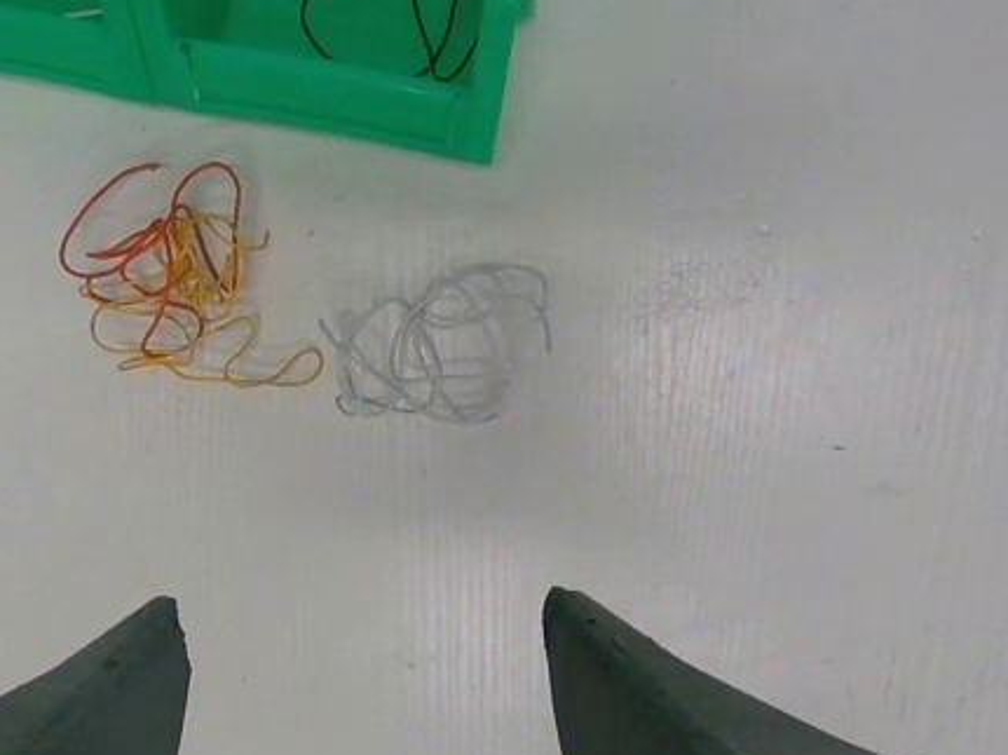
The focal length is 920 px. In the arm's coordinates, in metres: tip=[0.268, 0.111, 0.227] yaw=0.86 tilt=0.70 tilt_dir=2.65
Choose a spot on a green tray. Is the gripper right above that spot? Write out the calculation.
Green tray: at (179, 17)
Where the gripper would land: (469, 436)
Offset right in the image ≈ -0.093 m
Offset up in the image ≈ 0.142 m
Image right, in the arm's axes = (cos(yaw), sin(yaw)) = (cos(0.86), sin(0.86)) = (0.652, 0.758)
Image up, in the arm's axes = (-sin(yaw), cos(yaw)) = (-0.758, 0.652)
Move = offset right * image right + offset up * image up = -0.093 * (0.652, 0.758) + 0.142 * (-0.758, 0.652) = (-0.168, 0.022) m
Target = tip + move = (0.268, 0.111) + (-0.168, 0.022) = (0.100, 0.133) m
Length of the move = sqrt((-0.168)^2 + 0.022^2) = 0.169 m
Lined up (within 0.02 m)? 0.169 >= 0.02, so no
